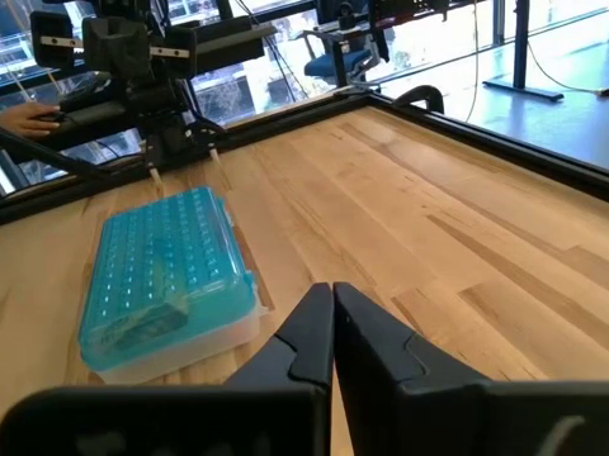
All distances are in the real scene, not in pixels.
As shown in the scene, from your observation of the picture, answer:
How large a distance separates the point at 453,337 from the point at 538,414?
278mm

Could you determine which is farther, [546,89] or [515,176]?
[546,89]

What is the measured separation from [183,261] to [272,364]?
272 mm

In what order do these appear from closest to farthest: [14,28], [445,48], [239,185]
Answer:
[239,185], [14,28], [445,48]

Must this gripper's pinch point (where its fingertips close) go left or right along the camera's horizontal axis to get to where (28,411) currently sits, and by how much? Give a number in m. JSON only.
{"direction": "left", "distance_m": 0.032}

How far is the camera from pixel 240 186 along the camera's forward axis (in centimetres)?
59.9

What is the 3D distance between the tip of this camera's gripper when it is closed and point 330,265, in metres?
0.286

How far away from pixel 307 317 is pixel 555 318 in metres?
0.274

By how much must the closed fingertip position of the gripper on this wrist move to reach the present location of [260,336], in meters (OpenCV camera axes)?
(-0.044, 0.069, 0.223)

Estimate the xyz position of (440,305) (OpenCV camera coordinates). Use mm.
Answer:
(106, 61, 321)

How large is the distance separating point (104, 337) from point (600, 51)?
4539 millimetres

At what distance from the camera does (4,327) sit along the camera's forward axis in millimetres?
416

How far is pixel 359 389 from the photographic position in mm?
77

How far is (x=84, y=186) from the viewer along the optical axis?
2.306 feet

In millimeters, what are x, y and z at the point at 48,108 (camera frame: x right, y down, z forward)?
(-617, -289, 973)

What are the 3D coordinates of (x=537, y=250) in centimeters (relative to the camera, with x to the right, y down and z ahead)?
(19.8, 1.9, 35.1)

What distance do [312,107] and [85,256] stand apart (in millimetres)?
516

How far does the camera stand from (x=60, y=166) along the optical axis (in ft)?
2.190

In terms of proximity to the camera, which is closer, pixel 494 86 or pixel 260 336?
pixel 260 336

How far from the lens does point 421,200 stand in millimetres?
459

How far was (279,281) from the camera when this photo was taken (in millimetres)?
389

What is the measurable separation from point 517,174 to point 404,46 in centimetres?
384.2

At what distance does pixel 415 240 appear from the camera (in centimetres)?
39.9

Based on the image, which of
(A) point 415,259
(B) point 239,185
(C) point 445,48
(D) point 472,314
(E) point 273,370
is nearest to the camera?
(E) point 273,370

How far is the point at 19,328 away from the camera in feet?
1.340

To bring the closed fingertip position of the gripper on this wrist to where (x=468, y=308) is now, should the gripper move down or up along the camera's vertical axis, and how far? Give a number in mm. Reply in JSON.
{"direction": "down", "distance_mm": 42}

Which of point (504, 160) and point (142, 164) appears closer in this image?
point (504, 160)
